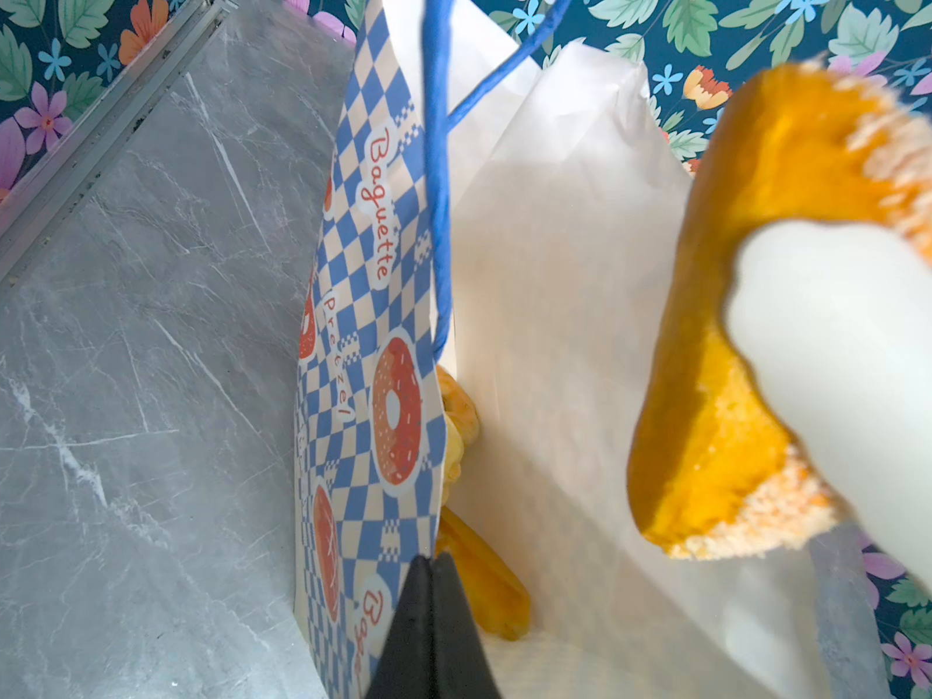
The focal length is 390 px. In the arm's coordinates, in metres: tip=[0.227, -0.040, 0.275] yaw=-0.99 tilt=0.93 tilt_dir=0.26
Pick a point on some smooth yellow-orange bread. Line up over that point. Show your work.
Smooth yellow-orange bread: pixel (820, 151)
Spot straight below the gripper: (309, 543)
Gap right in the image ~ 0.040 m
Gap up in the image ~ 0.067 m
Image right, in the arm's axes = (cos(yaw), sin(yaw)) = (cos(-0.99), sin(-0.99)) = (0.549, -0.836)
Image up, in the arm's axes = (-sin(yaw), cos(yaw)) = (0.836, 0.549)
Move = gap right * image right + gap up * image up = 0.040 * (0.549, -0.836) + 0.067 * (0.836, 0.549) = (0.078, 0.003) m
New position = tip + move = (0.227, -0.040) + (0.078, 0.003) = (0.305, -0.037) m
Distance to move = sqrt(0.078**2 + 0.003**2) = 0.078 m
Lined up before the move (within 0.02 m)? 0.078 >= 0.02, so no
